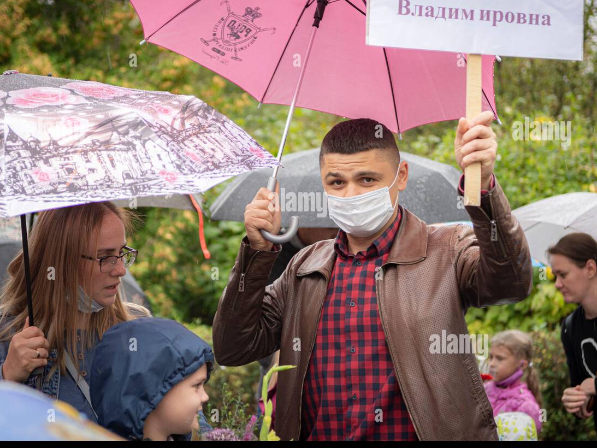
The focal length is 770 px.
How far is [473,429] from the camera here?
2957 mm

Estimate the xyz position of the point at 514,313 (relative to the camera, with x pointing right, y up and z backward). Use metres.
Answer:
(2.49, -1.03, -8.86)

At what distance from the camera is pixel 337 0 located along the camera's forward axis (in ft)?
12.3

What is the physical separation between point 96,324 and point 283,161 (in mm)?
3107

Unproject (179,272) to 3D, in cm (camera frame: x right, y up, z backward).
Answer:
(-156, -63, -1010)

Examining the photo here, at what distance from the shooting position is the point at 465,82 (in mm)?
3727

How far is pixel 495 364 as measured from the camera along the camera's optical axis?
6.09m

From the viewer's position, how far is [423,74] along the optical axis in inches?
149

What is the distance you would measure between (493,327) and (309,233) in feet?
11.6

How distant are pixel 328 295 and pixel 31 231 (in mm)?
1422

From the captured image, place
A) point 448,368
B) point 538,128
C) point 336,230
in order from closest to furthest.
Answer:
point 448,368 → point 336,230 → point 538,128

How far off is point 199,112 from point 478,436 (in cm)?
165

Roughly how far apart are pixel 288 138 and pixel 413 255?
24.7 feet

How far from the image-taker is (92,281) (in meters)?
3.38

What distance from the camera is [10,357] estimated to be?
303cm

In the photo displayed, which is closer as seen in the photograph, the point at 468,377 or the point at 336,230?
the point at 468,377

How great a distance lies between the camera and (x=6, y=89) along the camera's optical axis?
114 inches

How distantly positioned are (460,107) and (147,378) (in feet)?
6.70

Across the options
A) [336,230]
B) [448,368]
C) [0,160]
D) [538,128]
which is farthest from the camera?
[538,128]

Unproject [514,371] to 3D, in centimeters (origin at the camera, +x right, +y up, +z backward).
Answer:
(170, -117, -608)

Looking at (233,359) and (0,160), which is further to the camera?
(233,359)

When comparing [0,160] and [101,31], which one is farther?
[101,31]

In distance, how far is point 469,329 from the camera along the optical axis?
8800mm
